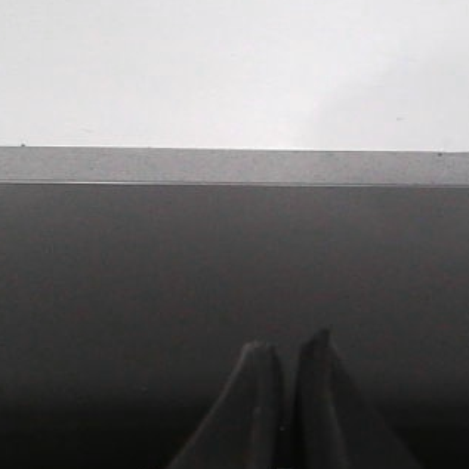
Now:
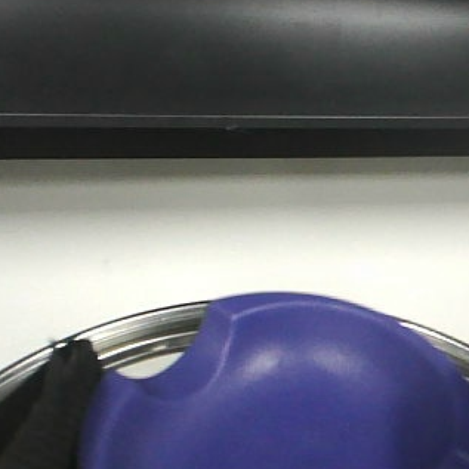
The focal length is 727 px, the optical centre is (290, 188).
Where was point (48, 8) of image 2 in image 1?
out of view
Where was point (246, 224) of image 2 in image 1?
out of view
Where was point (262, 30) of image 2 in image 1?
out of view
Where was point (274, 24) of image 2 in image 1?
out of view
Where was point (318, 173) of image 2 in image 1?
out of view
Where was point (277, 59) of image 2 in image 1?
out of view
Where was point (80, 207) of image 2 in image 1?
out of view
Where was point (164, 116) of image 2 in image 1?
out of view
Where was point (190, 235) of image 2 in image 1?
out of view
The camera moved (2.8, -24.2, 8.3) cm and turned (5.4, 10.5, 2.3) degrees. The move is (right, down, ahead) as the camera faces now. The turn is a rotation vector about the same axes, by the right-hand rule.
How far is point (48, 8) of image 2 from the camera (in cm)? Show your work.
Match in image 1: out of view, so can't triangulate
Estimated depth ≈ 35.4 cm
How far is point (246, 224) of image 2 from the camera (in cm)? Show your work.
Match in image 1: out of view, so can't triangulate
Estimated depth ≈ 43.8 cm
